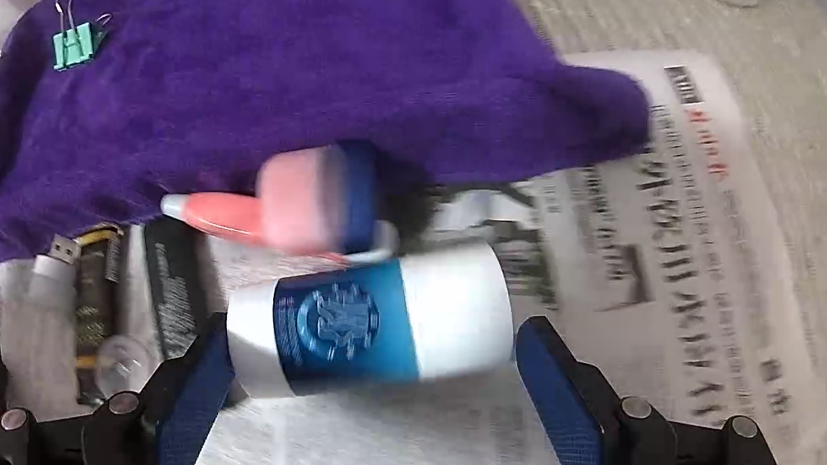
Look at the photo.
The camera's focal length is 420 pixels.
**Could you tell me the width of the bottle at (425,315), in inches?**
1.2 inches

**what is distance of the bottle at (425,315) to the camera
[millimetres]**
102 millimetres

